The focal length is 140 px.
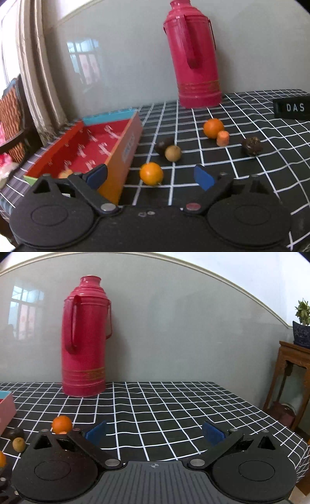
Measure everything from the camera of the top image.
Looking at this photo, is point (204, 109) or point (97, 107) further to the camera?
point (97, 107)

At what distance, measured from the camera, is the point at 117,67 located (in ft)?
1.789

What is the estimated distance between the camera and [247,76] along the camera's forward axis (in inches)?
18.25

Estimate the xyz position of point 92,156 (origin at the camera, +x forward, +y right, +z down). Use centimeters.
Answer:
(29.9, -13.2, 5.5)

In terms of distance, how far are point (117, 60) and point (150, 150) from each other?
0.434 meters

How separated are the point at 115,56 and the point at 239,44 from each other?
51.1 centimetres

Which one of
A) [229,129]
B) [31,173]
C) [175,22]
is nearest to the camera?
[31,173]

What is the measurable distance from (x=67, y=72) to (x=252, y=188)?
0.779 meters

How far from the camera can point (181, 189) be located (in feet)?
0.594

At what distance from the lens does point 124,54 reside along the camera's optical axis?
0.517 meters

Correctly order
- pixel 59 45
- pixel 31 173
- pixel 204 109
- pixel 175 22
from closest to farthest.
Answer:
pixel 31 173 → pixel 175 22 → pixel 204 109 → pixel 59 45

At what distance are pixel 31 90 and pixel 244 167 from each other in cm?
80.5

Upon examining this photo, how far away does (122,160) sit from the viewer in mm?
219

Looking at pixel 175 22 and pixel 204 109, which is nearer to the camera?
pixel 175 22

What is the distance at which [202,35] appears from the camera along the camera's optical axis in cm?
32.3

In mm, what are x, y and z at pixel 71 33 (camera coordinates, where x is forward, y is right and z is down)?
(493, -385, -470)

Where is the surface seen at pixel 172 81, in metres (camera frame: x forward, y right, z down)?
(0.536, 0.078, -0.196)

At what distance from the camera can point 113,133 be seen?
1.232 ft

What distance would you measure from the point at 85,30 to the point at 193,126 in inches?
24.23

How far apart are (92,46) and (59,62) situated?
0.216m

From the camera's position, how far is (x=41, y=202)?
0.050 m

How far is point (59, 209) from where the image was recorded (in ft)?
0.164

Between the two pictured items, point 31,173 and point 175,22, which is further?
point 175,22
